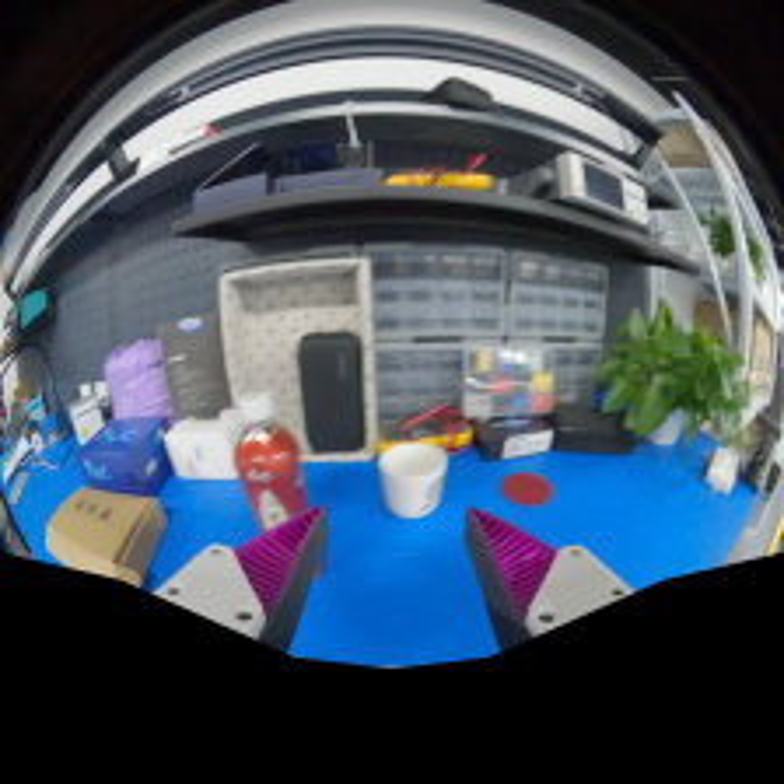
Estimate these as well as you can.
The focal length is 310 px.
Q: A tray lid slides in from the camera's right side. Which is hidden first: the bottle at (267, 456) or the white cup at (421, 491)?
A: The white cup.
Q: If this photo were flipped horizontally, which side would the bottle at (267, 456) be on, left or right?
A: Right.
